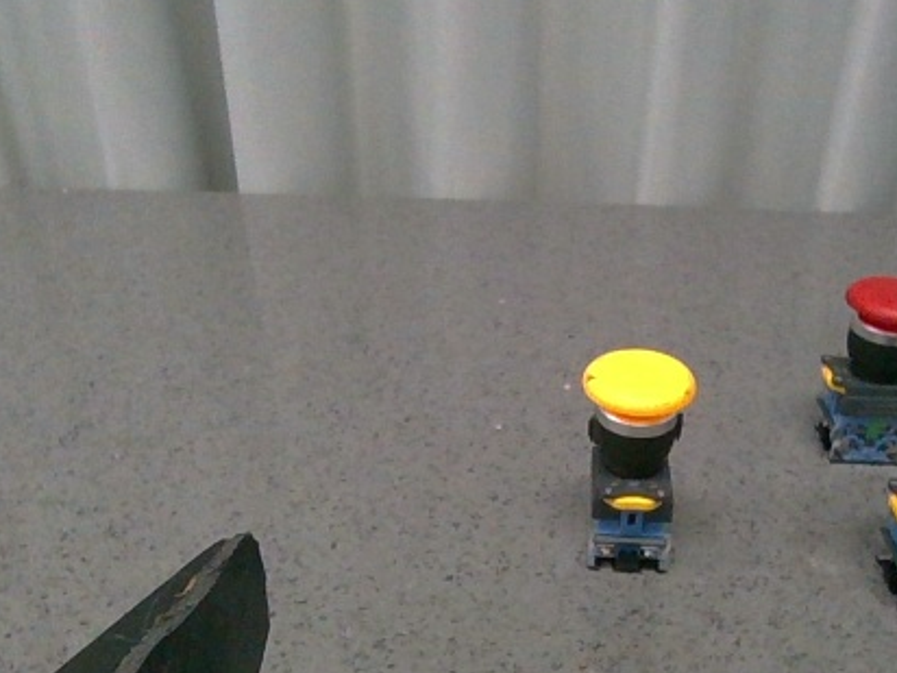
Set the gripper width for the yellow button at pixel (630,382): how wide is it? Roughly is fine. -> About 37 mm
